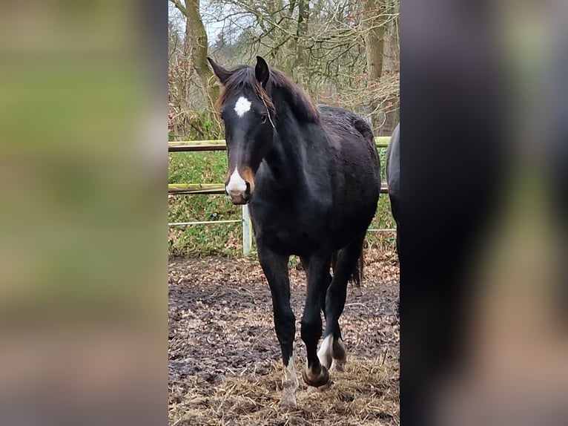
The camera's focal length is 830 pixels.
Work out how far the dark bay horse at (300, 202) is from the camera's viewpoint. [m] Answer in a sentence.
Looking through the camera, the dark bay horse at (300, 202) is about 4.20 meters away.
